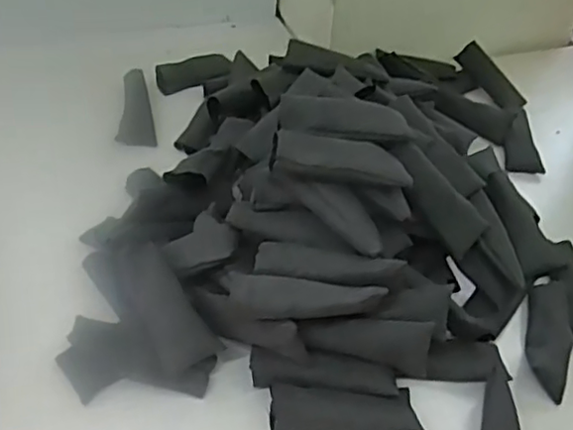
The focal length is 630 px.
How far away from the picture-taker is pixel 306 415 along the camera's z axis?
46.0cm

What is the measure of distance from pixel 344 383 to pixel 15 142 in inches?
16.93

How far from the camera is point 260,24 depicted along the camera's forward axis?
35.76 inches

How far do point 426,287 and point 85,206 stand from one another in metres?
0.320

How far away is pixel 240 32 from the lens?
34.72 inches

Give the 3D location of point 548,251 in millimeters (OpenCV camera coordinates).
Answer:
(242, 33, 582)

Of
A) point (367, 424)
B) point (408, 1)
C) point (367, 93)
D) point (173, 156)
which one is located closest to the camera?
point (367, 424)

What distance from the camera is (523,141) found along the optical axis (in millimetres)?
726

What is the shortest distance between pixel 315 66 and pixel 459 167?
174 millimetres

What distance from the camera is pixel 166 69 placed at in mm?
744

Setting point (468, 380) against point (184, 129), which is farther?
point (184, 129)

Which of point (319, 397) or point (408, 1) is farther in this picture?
point (408, 1)

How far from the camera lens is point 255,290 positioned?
1.431 feet

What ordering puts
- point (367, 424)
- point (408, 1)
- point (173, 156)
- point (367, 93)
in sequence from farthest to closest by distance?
1. point (408, 1)
2. point (173, 156)
3. point (367, 93)
4. point (367, 424)

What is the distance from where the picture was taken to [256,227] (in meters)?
0.484

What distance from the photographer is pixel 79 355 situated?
1.540 feet

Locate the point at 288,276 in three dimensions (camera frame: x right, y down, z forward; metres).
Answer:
(0.002, 0.044, 0.449)

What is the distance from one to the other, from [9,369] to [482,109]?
0.569m

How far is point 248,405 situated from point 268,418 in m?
0.018

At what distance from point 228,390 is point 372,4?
1.869 feet

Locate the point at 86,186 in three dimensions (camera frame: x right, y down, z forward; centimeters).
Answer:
(-19.2, -2.7, 61.3)

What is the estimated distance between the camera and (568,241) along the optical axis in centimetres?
60.2

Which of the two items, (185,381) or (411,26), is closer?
(185,381)
